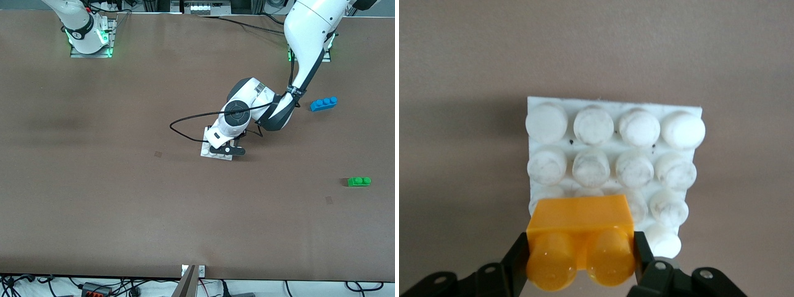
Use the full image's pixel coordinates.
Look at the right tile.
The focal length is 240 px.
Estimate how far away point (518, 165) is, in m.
0.18
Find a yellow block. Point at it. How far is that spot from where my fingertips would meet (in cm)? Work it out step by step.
Where the fingertips would meet: pixel (583, 241), depth ≈ 16.4 cm
Yellow block: pixel (580, 238), depth ≈ 13.6 cm
Ahead = object depth − fingertip depth = 13.6 − 16.4 = -2.8 cm
Right of the fingertips ≈ 0.0 cm
Down from the fingertips ≈ -1.3 cm
Distance = √(ahead² + right² + down²) = √((-2.8)² + 0.0² + (-1.3)²) = 3.1 cm
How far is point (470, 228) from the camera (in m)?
0.20
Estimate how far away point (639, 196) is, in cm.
17.4
